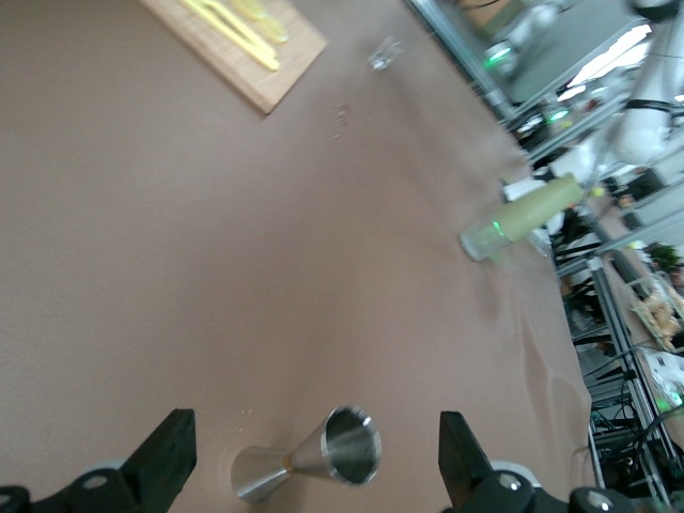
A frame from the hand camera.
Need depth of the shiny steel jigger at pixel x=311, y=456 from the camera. The shiny steel jigger at pixel x=311, y=456 sits about 26.2 cm away.
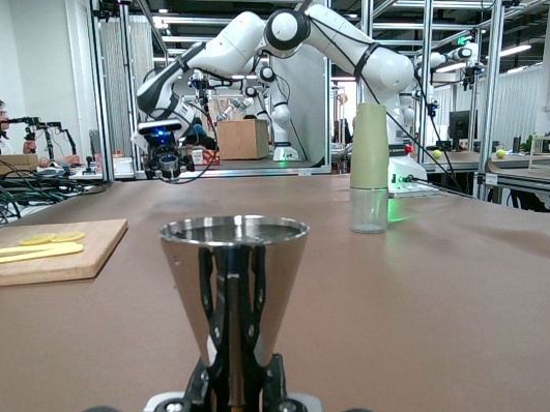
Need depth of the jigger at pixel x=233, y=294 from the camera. The jigger at pixel x=233, y=294 sits about 10.8 cm away.
